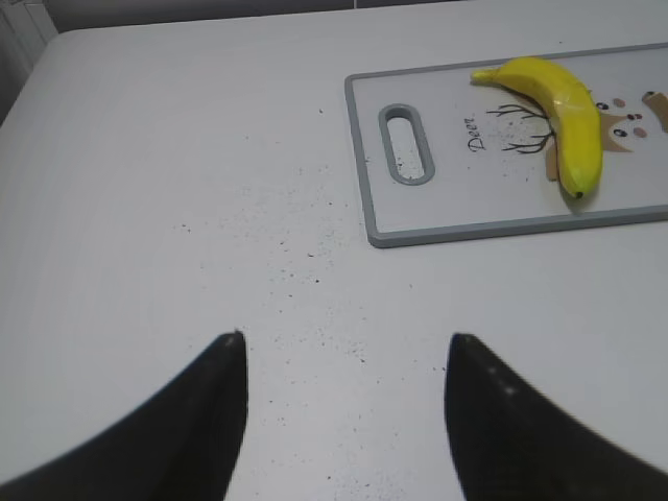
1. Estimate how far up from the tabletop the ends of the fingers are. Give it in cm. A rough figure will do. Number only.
22
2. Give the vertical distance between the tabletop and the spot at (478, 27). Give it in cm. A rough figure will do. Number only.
0
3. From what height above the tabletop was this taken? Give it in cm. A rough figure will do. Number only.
33
